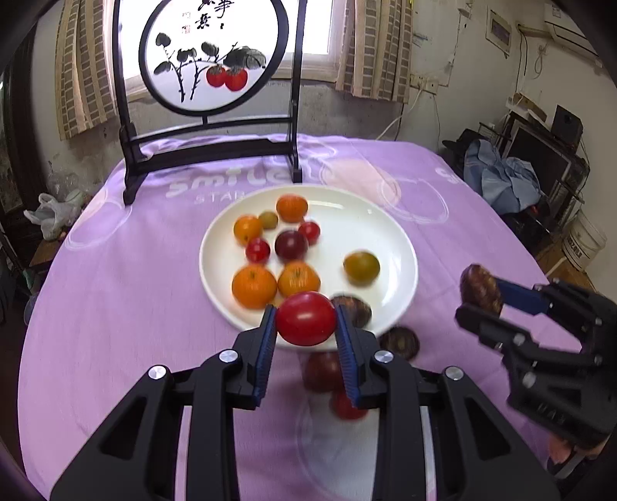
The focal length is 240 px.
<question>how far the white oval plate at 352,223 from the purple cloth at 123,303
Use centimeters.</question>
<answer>32.8</answer>
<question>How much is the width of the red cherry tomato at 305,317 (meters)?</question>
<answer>0.029</answer>
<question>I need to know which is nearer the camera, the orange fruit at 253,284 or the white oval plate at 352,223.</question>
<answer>orange fruit</answer>
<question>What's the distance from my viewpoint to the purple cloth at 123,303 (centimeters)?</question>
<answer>22.0</answer>
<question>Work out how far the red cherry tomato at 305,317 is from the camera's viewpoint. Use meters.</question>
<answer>0.108</answer>
